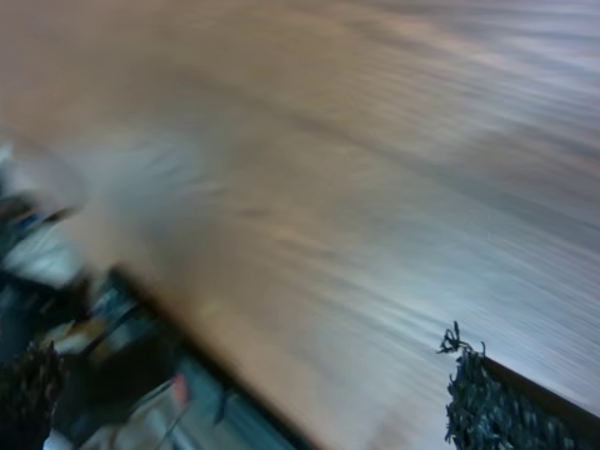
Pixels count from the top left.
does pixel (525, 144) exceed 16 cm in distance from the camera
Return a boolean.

True

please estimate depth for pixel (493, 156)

About 22.9 cm

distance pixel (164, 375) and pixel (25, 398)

About 41.6 cm

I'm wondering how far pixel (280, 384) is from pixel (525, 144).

About 30.0 cm

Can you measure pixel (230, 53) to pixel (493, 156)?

About 21.0 cm

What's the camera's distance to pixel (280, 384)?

About 39.9 cm

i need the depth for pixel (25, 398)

About 7.6 cm

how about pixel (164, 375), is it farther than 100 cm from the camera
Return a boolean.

False

